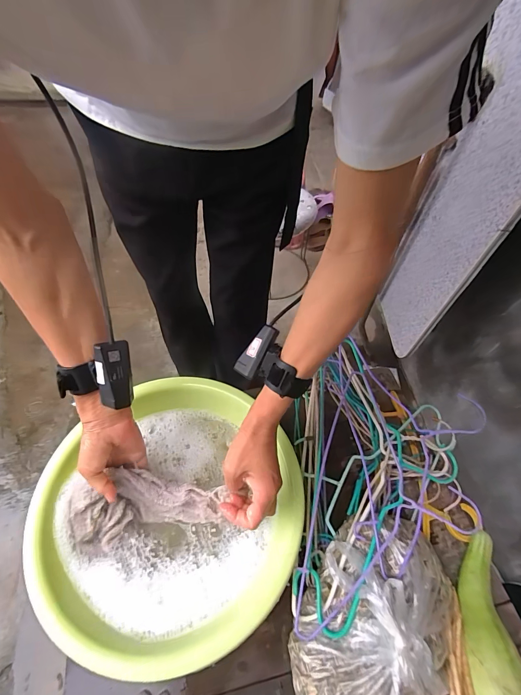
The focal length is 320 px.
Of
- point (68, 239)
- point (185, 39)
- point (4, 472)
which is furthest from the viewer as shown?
point (4, 472)

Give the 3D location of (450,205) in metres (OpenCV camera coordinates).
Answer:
(0.386, -0.288, 0.655)

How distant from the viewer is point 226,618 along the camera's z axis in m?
0.383

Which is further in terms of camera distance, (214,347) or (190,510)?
(214,347)

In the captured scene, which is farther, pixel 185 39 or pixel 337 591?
pixel 337 591

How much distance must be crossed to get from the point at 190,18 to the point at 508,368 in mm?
874

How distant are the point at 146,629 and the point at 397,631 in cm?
28.0

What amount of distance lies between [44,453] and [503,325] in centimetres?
135.4

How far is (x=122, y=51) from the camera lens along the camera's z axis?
0.701 feet

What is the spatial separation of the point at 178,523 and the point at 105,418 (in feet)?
0.626

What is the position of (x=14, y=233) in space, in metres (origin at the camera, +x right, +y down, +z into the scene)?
(-0.213, -0.099, 0.280)

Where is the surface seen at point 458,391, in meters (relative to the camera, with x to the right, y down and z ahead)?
(0.562, 0.124, 0.917)

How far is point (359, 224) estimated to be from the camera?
0.281 meters

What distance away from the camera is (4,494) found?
0.951 meters

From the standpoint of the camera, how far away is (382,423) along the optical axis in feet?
1.724

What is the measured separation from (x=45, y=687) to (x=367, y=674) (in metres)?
0.786

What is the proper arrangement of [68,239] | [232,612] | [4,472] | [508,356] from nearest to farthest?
1. [68,239]
2. [232,612]
3. [508,356]
4. [4,472]

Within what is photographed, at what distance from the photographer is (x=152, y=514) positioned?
45.8cm

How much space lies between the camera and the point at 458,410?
92.7cm

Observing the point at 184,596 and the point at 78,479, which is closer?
the point at 184,596

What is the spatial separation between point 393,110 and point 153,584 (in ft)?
1.732

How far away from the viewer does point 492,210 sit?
1.817ft

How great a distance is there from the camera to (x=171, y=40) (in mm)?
203
